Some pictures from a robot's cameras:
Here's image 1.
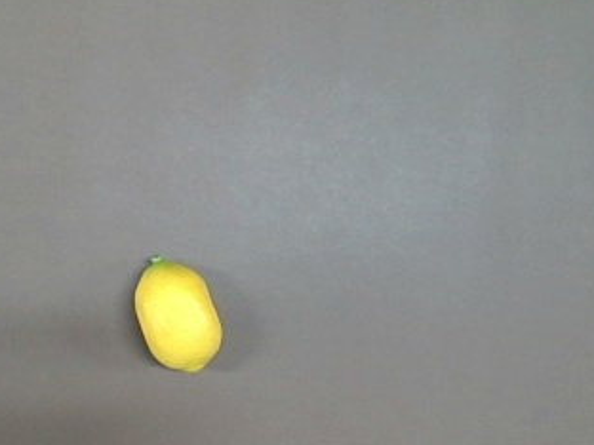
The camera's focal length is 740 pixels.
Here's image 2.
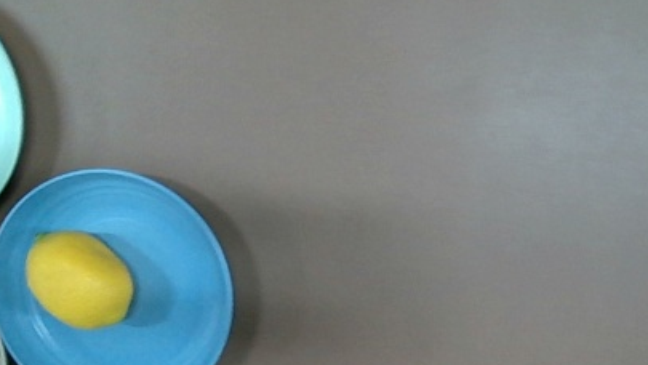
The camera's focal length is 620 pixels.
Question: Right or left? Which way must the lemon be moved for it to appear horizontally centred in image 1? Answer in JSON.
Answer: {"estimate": "right"}

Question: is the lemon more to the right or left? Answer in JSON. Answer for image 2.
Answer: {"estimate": "left"}

